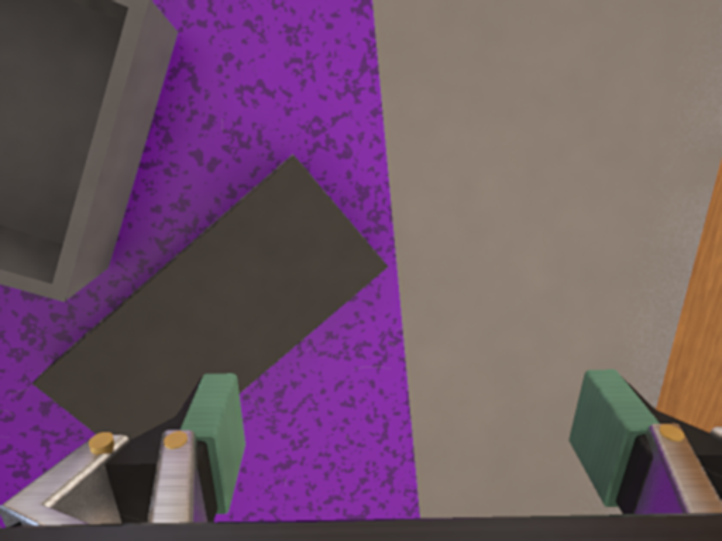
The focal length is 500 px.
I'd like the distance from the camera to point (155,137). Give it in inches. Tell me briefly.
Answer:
That's 10.9 inches.
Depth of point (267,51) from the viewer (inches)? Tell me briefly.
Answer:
About 10.9 inches.
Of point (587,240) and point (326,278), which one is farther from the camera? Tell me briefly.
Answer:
Farther: point (587,240)
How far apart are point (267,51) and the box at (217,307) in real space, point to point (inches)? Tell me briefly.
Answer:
~5.7 inches
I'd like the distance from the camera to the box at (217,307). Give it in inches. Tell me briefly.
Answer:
Roughly 11.0 inches from the viewpoint.
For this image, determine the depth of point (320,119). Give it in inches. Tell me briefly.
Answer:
Point (320,119) sits about 11.4 inches away.
